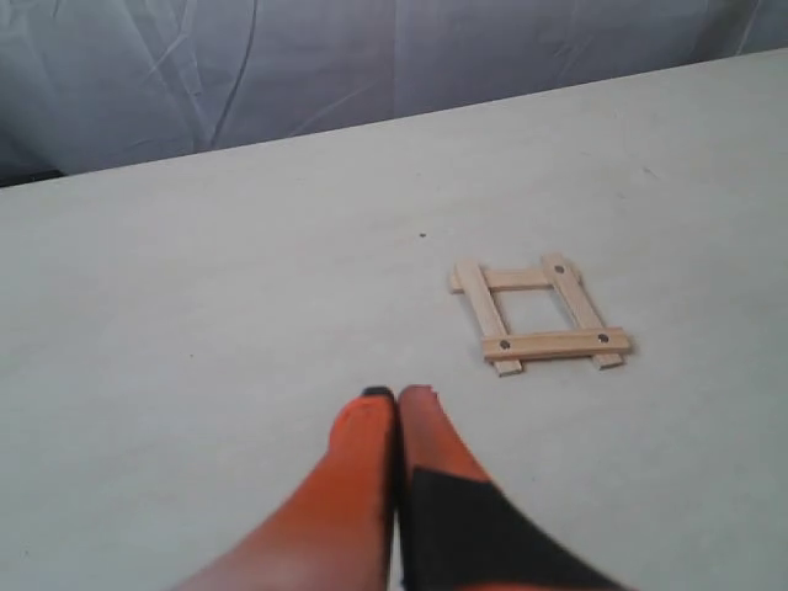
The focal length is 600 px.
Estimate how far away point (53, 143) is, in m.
0.737
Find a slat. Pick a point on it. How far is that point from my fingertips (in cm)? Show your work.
Where the fingertips would meet: pixel (400, 430), depth: about 12.0 cm
Slat: pixel (597, 341), depth: about 45.3 cm
Forward = object depth - fingertip depth = 45.3 - 12.0 = 33.3 cm
Right of the fingertips: about 15.1 cm
Down from the fingertips: about 2.3 cm
Straight-line distance = sqrt(forward^2 + right^2 + down^2) = sqrt(33.3^2 + 15.1^2 + 2.3^2) = 36.6 cm
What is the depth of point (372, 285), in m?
0.507
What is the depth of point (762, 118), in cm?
73.2
